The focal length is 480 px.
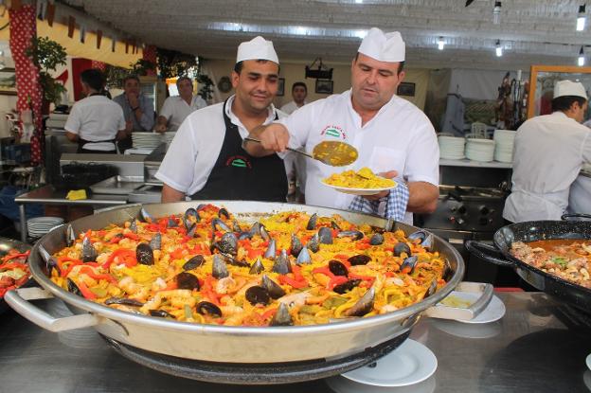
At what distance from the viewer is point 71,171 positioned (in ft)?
14.7

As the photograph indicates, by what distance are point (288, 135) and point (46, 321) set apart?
5.54 feet

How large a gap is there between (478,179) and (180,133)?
13.8 feet

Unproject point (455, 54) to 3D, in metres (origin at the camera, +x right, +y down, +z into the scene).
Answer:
(4.47, -3.98, 13.47)

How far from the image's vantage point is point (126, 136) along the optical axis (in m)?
7.40

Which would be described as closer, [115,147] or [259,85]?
[259,85]

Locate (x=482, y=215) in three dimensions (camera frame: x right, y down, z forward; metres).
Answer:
(2.11, 0.21, 5.43)

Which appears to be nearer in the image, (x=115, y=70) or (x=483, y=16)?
(x=483, y=16)

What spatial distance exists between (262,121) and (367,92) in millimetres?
727

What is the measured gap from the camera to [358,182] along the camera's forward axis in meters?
2.21

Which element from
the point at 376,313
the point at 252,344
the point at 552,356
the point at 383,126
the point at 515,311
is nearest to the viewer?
the point at 252,344

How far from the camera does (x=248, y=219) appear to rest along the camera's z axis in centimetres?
233

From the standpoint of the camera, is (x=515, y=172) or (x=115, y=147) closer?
(x=515, y=172)

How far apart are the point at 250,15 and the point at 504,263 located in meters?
8.40

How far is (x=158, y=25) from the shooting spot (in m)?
10.7

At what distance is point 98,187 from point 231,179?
82.2 inches

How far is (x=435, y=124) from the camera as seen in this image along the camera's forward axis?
17031 mm

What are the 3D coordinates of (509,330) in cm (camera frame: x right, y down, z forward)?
(81, 51, 183)

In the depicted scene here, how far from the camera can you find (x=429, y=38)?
36.2 ft

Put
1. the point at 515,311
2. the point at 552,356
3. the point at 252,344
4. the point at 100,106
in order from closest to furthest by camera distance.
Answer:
the point at 252,344 → the point at 552,356 → the point at 515,311 → the point at 100,106

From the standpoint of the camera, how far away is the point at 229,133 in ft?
9.77

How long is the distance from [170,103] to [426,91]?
13.1 metres

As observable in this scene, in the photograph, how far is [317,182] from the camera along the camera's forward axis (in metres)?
2.92
